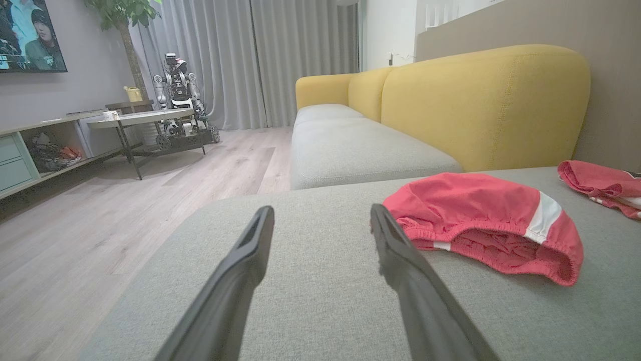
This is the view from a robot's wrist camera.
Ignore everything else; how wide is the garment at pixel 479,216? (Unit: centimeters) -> Close to 10.8 centimeters.
